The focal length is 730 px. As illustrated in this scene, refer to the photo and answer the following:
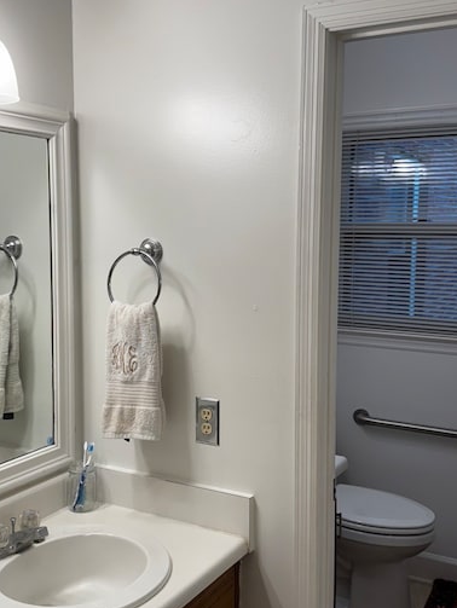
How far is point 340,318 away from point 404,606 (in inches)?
48.4

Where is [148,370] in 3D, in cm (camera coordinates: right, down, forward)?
(-21, 17, 187)

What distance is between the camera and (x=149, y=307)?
1.88 m

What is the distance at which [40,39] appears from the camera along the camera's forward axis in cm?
191

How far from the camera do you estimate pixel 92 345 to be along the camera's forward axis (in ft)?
6.84

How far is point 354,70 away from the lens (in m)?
3.25

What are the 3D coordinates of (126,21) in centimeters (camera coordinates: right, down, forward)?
(-27, -75, 194)

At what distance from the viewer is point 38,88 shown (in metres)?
1.91

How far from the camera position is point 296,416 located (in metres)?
1.78

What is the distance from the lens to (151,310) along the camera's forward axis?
1.88 metres

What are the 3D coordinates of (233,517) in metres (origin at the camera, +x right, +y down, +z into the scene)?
(0.01, 0.55, 1.88)

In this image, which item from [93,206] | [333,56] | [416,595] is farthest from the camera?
[416,595]

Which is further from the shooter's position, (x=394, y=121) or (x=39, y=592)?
(x=394, y=121)

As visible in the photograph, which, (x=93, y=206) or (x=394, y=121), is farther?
(x=394, y=121)

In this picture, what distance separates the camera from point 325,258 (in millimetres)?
1749

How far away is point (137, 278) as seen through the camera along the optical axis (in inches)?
78.7

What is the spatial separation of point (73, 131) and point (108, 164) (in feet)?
0.47

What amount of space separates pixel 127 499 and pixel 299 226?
0.92 metres

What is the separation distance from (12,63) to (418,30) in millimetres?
966

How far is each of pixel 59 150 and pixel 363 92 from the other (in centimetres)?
171

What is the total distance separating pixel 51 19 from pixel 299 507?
4.67 ft

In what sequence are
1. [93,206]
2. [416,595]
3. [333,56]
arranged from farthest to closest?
[416,595]
[93,206]
[333,56]

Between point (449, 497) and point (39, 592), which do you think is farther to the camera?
point (449, 497)
